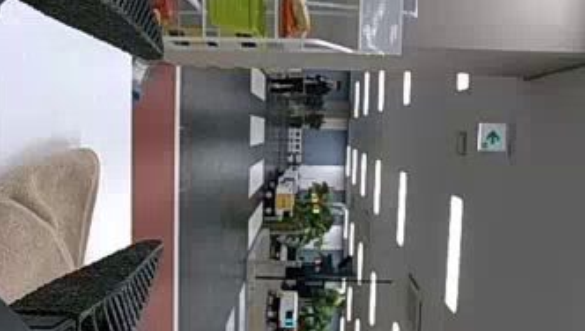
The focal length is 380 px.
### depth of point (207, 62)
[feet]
8.9 feet

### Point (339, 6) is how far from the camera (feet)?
6.5 feet

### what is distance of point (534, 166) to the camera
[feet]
8.8 feet

